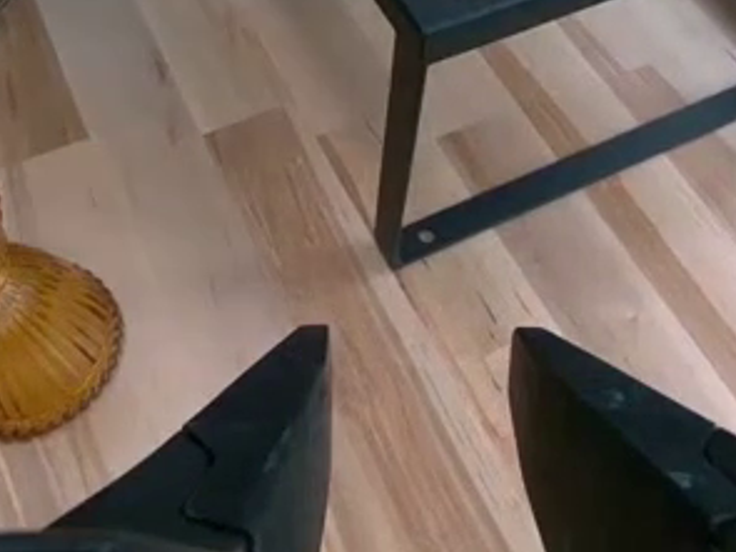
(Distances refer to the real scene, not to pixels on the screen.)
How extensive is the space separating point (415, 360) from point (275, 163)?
0.102 metres

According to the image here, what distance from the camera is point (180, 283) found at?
1.010ft

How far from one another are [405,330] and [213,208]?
0.301ft

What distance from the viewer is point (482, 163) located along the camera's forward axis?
34.0cm

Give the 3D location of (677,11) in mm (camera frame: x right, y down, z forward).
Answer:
(150, -128, 385)

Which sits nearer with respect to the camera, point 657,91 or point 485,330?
point 485,330

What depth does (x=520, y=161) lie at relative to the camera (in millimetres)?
342

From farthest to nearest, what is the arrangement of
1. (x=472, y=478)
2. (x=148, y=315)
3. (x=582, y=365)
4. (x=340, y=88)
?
(x=340, y=88) → (x=148, y=315) → (x=472, y=478) → (x=582, y=365)

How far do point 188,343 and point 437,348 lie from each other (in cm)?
9.1

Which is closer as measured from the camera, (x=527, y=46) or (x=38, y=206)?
(x=38, y=206)

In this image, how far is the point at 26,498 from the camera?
269 millimetres

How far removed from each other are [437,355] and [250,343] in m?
0.068

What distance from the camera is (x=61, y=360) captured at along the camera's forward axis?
0.864 ft

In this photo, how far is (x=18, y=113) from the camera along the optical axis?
0.342 metres

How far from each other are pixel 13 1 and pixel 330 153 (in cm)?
17.4

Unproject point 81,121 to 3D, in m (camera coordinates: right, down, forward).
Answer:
(-0.123, -0.066, 0.341)

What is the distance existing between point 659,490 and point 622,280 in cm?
26.2

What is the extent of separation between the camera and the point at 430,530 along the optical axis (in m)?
0.271

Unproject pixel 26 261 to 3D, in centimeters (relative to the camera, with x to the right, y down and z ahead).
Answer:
(-11.0, -0.5, 25.8)

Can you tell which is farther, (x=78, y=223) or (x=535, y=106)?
(x=535, y=106)

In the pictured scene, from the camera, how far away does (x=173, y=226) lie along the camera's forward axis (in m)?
0.319

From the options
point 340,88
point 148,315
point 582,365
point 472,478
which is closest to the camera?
point 582,365

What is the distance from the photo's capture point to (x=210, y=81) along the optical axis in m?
0.354
